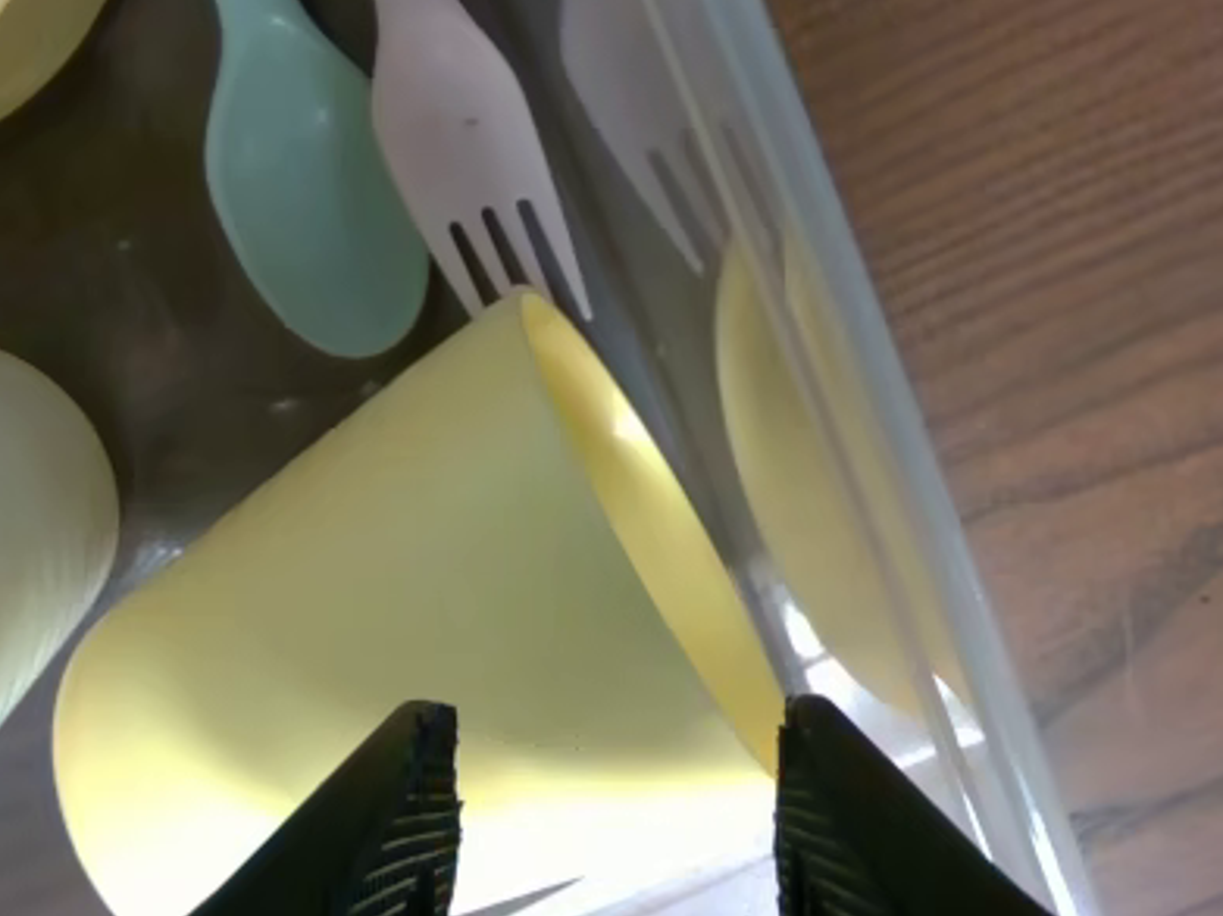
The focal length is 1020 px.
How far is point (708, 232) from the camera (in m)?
0.179
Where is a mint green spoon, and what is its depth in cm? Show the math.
Pixel: (311, 207)
Opposite edges: (209, 111), (347, 61)
Size in the image = √((347 − 209)² + (111 − 61)²) = 147 px
Physical size ≈ 2.3 cm
Depth = focal length × physical size ÷ size in the image = 1020 × 2.3 ÷ 147 = 16.0 cm
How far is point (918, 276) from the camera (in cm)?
18.1
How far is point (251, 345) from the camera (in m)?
0.177
